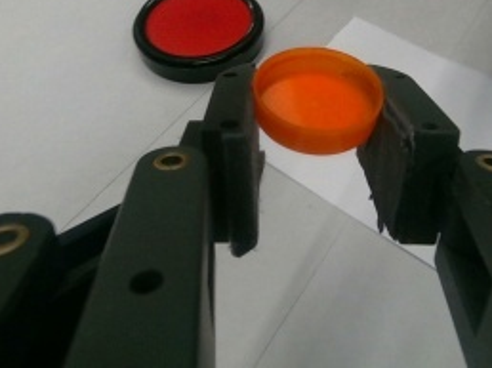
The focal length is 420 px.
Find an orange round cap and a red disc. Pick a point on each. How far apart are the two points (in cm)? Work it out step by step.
Orange round cap: pixel (317, 88), depth ≈ 7.9 cm
Red disc: pixel (199, 20), depth ≈ 21.9 cm
Gap across the image ≈ 7.4 cm
Depth gap = 21.9 - 7.9 = 14.0 cm
Distance = √(gap across the image² + depth gap²) = √(7.4² + 14.0²) = 15.8 cm
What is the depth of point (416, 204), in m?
0.074
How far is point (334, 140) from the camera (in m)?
0.074
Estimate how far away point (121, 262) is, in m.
0.051
